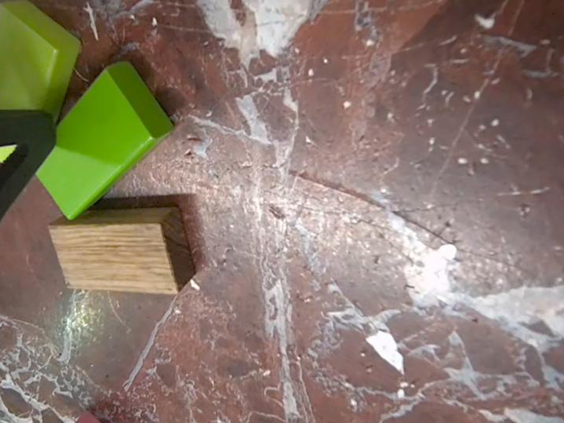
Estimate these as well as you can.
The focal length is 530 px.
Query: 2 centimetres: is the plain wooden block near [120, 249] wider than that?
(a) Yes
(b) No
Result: (a) Yes
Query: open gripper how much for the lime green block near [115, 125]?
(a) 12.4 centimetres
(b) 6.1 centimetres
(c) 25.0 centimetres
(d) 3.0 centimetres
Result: (d) 3.0 centimetres
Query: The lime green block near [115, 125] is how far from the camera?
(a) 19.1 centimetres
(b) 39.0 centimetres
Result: (a) 19.1 centimetres
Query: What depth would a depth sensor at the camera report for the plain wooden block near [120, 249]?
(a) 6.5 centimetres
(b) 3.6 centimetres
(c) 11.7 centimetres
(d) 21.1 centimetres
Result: (d) 21.1 centimetres
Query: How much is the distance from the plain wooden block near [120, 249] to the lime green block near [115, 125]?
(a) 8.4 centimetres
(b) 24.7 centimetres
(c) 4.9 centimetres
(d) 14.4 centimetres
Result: (c) 4.9 centimetres
